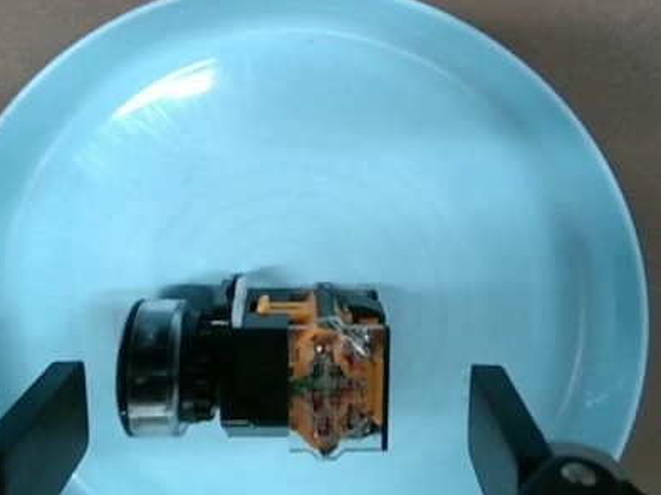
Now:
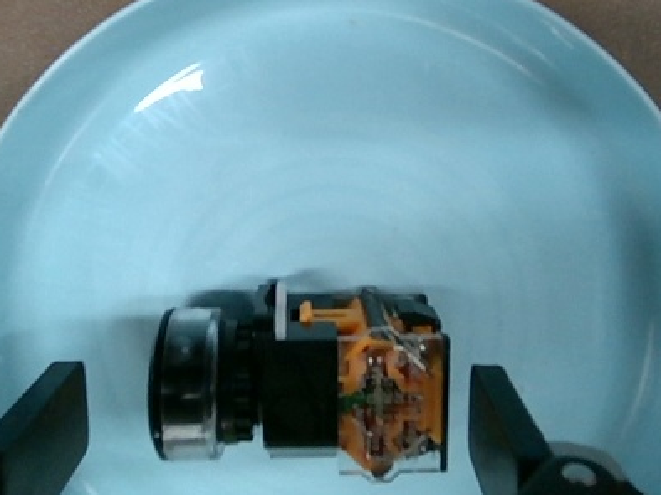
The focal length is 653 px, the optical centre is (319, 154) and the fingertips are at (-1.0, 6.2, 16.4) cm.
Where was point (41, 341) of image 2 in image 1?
[23, 328]
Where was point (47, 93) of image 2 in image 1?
[31, 101]
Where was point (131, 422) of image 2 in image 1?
[103, 403]
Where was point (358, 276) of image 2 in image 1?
[314, 273]
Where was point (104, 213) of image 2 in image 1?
[83, 212]
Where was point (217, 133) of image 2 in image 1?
[187, 140]
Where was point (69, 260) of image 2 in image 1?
[50, 254]
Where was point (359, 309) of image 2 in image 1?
[313, 303]
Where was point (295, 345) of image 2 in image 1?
[250, 333]
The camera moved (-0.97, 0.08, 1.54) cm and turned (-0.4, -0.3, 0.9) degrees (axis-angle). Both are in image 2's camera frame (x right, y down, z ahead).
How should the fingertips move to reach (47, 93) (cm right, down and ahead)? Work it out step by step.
In image 1: (31, 101)
Lens distortion: small, but there's too little parallax to triangulate reliably
Depth by eye ≈ 14.7 cm
Right of the camera = (x - centre x) × depth / focal length = (47 - 319) × 14.7 / 653 = -6.1 cm
Down from the camera = (y - centre y) × depth / focal length = (93 - 154) × 14.7 / 653 = -1.4 cm
Offset = (right, down, depth) - fingertips = (-6.1, -1.4, 14.7) - (-1.0, 6.2, 16.4) = (-5.1, -7.6, -1.7) cm
Between the fingers? no
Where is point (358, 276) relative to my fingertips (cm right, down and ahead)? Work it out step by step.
In image 1: (314, 273)
Lens distortion: small
Without the rotation = (314, 273) rotated by (0.4, 0.3, -0.9) degrees = (319, 268)
Disparity in x = 319 - 358 = -39 px
Pixels from centre = 319 - 319 = 0 px
Depth = (focal length × move right - pixels from centre × move ahead) / disparity = (653 × (-0.97) - 0 × 1.54) / (-39) = (-633.41 - 0) / (-39) = -633.41 / (-39) = 16.2 cm
Right of the camera = (x - centre x) × depth / focal length = (358 - 319) × 16.2 / 653 = 1.0 cm
Down from the camera = (y - centre y) × depth / focal length = (276 - 154) × 16.2 / 653 = 3.0 cm
Offset = (right, down, depth) - fingertips = (1.0, 3.0, 16.2) - (-1.0, 6.2, 16.4) = (2.0, -3.2, -0.2) cm
Between the fingers? no
